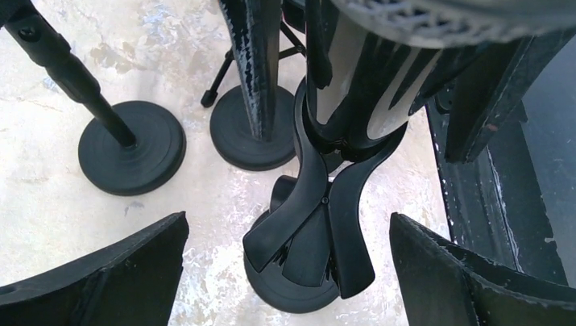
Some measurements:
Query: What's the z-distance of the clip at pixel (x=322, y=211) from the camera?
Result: roughly 5.3 inches
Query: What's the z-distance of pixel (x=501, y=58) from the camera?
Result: roughly 3.6 inches
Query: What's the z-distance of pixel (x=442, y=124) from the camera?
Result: roughly 16.2 inches
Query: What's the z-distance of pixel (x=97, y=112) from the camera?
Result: roughly 12.4 inches
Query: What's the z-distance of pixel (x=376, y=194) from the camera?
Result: roughly 14.9 inches
